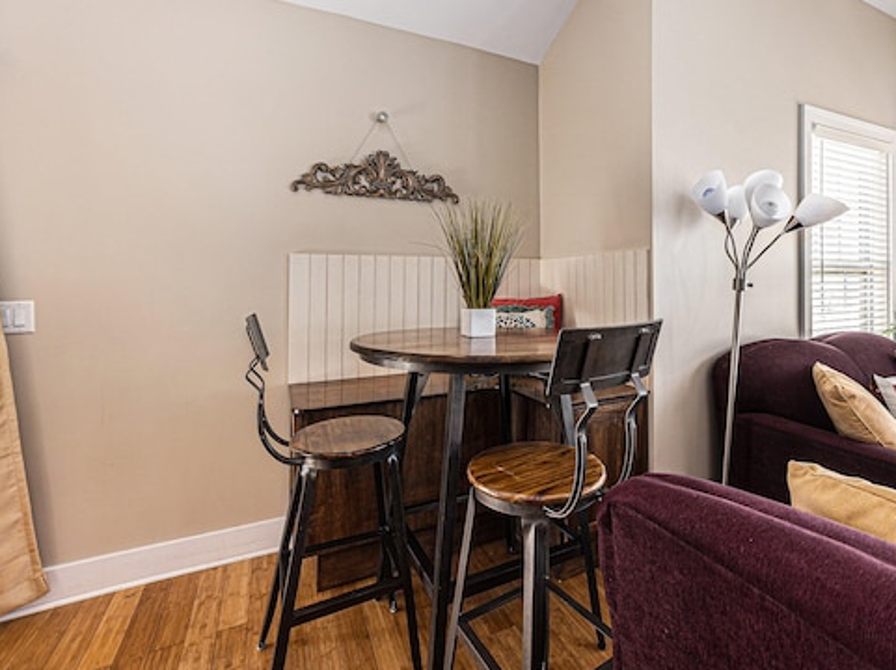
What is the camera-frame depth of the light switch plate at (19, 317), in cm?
176.8
